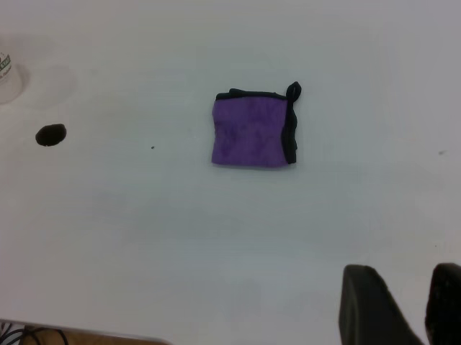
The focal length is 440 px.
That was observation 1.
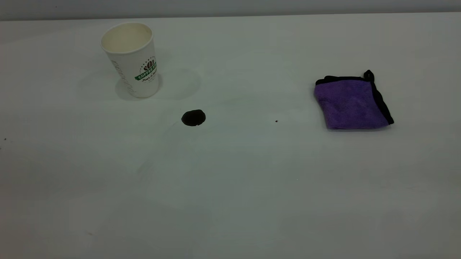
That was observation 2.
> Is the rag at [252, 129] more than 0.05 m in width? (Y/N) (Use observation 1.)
Y
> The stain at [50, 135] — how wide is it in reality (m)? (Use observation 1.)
approx. 0.044 m
